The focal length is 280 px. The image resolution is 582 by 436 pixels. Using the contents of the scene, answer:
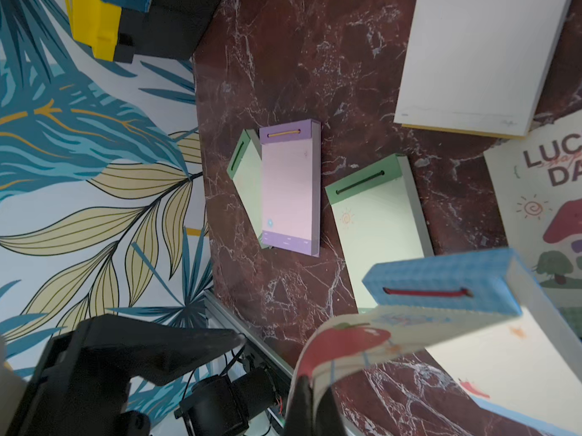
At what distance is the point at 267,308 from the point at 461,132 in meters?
0.391

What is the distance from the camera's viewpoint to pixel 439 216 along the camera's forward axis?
0.745 feet

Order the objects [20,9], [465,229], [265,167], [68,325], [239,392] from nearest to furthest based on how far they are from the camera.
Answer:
[465,229]
[265,167]
[239,392]
[20,9]
[68,325]

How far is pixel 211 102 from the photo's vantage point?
0.539m

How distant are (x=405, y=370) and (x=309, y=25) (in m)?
0.356

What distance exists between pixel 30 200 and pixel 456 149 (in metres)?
0.649

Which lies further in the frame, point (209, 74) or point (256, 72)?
point (209, 74)

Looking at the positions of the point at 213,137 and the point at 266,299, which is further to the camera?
the point at 213,137

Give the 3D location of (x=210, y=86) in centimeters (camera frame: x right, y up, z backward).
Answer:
(-14.3, 22.1, -53.3)

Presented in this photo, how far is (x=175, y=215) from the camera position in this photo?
2.190 ft

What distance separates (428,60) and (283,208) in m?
0.211

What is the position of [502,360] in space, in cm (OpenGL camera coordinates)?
(10.8, -6.7, -13.5)

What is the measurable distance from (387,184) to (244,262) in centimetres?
35.1

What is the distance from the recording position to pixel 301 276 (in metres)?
0.398

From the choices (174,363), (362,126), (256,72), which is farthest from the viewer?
(256,72)

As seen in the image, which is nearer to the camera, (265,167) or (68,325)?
(265,167)

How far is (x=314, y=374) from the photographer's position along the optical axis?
0.299 feet

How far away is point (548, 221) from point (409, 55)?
146 mm

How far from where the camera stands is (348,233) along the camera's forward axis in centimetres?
29.2

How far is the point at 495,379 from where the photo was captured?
15.0 centimetres

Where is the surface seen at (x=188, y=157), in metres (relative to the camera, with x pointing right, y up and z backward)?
(-0.230, 0.127, -0.664)

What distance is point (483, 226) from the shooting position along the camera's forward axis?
202 mm

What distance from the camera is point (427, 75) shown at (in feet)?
0.677
